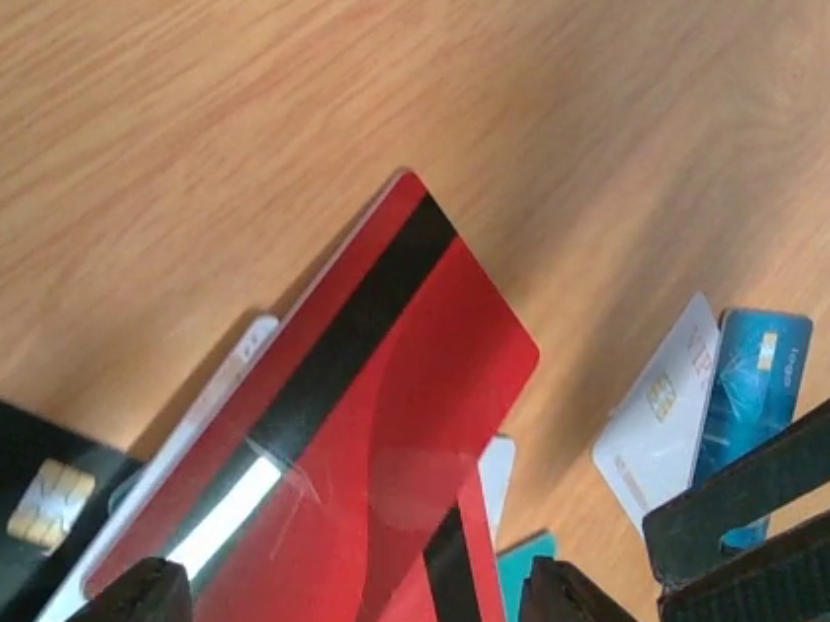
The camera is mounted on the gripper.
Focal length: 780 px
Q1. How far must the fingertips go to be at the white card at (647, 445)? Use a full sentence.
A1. The distance from the fingertips to the white card at (647, 445) is 0.124 meters.

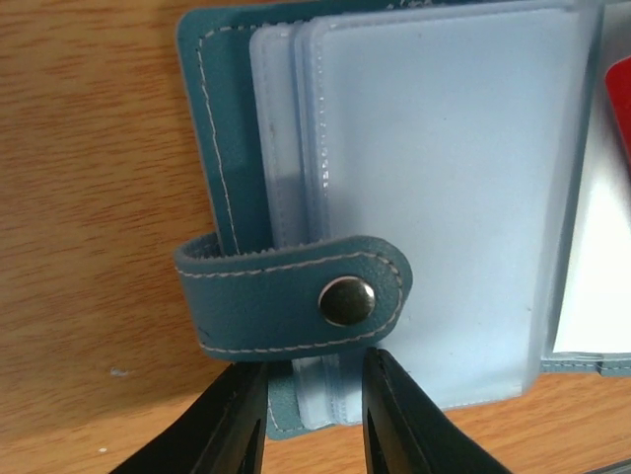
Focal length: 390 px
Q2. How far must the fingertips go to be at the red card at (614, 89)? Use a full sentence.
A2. The distance from the fingertips to the red card at (614, 89) is 0.088 meters.

